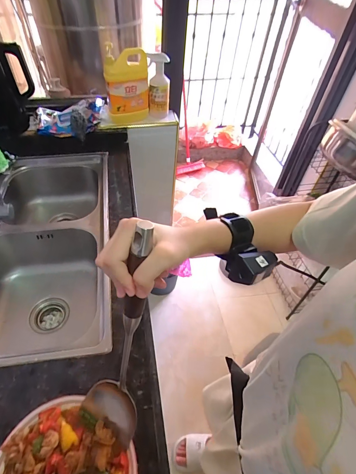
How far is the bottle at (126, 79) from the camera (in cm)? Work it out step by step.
Opposite edges: (124, 49), (127, 124)
Actual span ≈ 27.3 cm
Apparent span = √((127 - 124)² + (124 - 49)²) = 75 px
Focal length ≈ 280 px
Distance = focal length · actual span / apparent span = 280 · 27.3 / 75 = 101.9 cm
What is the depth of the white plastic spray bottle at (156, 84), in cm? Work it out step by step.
Opposite edges: (158, 52), (160, 117)
Actual span ≈ 24.2 cm
Apparent span = √((160 - 158)² + (117 - 52)²) = 65 px
Distance = focal length · actual span / apparent span = 280 · 24.2 / 65 = 104.2 cm
